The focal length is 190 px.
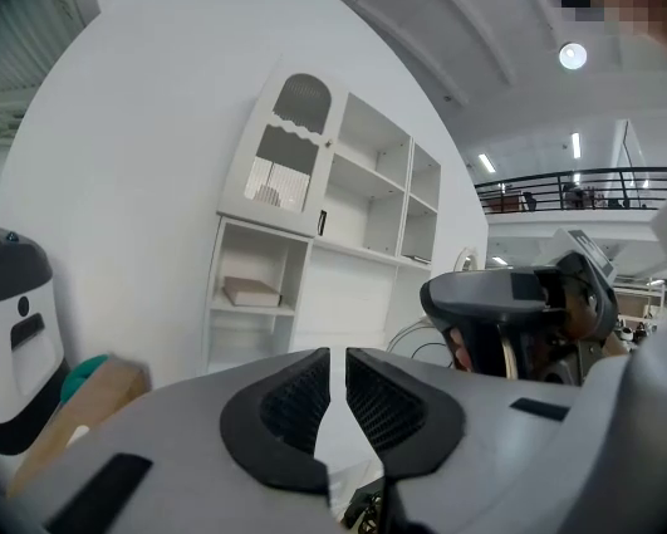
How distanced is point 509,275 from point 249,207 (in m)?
0.548

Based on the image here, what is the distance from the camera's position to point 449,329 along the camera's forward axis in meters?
0.125

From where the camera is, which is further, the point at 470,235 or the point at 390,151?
the point at 470,235

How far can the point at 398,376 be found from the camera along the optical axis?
0.244 feet

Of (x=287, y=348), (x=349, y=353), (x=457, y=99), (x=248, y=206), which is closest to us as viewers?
(x=349, y=353)

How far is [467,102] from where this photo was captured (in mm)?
3048

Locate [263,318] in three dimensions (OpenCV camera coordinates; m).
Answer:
(-0.298, 0.221, 0.771)

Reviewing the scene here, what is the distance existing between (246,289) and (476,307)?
1.935 feet

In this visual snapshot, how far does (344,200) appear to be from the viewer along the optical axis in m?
0.911

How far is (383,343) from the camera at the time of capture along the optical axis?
1151mm

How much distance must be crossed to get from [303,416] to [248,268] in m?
0.730

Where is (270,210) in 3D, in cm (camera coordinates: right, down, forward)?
(-18.1, -16.1, 51.6)

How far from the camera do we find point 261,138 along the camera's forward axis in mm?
475

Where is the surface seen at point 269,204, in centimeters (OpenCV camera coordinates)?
(-18.5, -17.9, 51.3)

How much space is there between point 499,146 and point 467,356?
6292 mm

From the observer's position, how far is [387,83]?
3.251 feet

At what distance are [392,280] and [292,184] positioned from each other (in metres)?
0.854

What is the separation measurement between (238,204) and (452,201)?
67.32 inches

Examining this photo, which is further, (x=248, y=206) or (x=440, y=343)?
(x=248, y=206)

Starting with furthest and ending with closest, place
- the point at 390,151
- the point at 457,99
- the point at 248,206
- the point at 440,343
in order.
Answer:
the point at 457,99
the point at 390,151
the point at 248,206
the point at 440,343

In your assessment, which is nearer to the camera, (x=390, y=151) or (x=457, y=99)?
(x=390, y=151)

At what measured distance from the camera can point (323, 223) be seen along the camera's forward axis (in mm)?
859

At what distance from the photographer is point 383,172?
925 millimetres
